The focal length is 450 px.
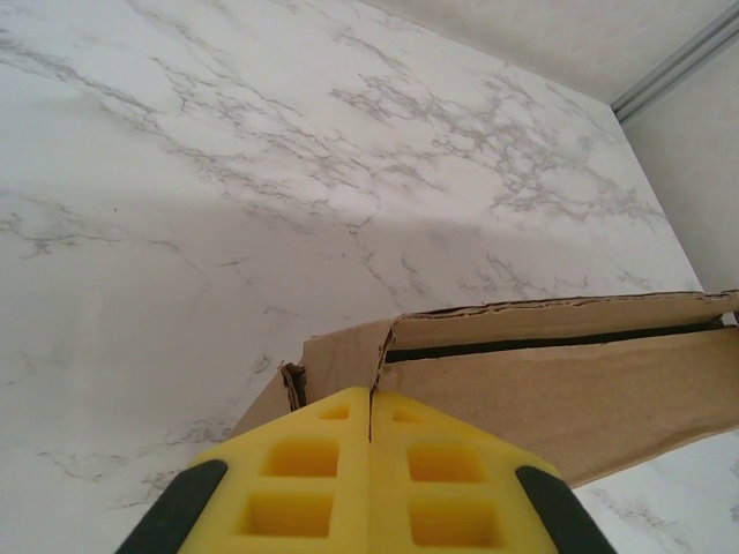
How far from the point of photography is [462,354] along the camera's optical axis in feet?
0.496

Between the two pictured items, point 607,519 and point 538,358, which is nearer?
point 538,358

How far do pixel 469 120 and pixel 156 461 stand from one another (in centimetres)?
46.2

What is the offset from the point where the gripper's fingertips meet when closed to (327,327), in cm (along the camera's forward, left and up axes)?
(22.0, 2.9, -0.7)

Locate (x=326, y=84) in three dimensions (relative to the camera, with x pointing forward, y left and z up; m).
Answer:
(0.429, 0.040, 0.181)

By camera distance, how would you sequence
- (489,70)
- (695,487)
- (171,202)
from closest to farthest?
(171,202) → (695,487) → (489,70)

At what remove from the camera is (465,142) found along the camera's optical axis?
502mm

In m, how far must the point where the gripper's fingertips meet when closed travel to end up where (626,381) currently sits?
0.137

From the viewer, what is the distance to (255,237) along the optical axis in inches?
12.58

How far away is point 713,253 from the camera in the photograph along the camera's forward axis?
673 millimetres

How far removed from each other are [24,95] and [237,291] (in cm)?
18.2

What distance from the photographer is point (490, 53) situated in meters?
0.636

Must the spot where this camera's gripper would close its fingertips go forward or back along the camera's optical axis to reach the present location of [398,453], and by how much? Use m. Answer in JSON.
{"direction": "back", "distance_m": 0.027}

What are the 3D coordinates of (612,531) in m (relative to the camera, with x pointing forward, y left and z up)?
(0.357, -0.195, -0.205)

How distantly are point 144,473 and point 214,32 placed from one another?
1.150 feet

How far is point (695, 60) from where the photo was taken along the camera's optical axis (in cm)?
70.5

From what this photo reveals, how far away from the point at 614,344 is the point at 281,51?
0.380 metres

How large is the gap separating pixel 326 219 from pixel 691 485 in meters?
0.428

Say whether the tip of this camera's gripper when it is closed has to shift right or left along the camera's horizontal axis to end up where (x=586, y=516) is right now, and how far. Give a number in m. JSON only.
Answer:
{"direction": "right", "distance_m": 0.025}

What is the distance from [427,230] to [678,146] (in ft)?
1.908

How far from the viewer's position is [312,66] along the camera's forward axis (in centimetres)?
43.2

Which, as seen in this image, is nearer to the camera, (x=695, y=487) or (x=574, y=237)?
(x=695, y=487)

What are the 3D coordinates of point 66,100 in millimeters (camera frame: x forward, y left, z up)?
(295, 199, 115)

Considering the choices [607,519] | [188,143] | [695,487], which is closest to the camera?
[188,143]

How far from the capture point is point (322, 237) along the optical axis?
348mm

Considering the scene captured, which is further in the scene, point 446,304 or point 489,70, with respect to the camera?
point 489,70

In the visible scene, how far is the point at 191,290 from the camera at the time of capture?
28.0 cm
